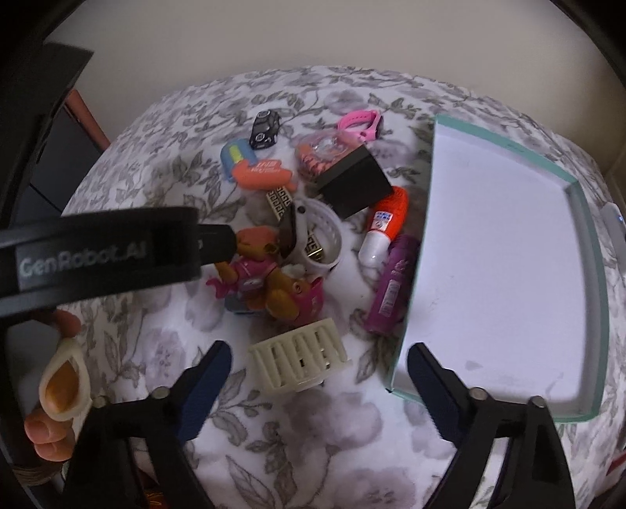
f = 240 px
depth to the shallow box at (509, 255) (inches): 6.6
point (216, 350) depth estimate (inches): 3.7
depth reading for the cream ribbed block at (299, 362) (inches): 4.9
estimated depth of the red-and-white tube at (385, 227) (inches): 7.0
spatial distance the red-and-white tube at (385, 227) to the shallow box at (509, 255) (inches): 4.9
the purple tube at (391, 286) distance from lens (inches): 6.6
point-to-point distance point (268, 144)–the purple tube at (391, 286) (inches): 8.7
point (268, 144) to point (142, 305) depth separation (inches): 2.1
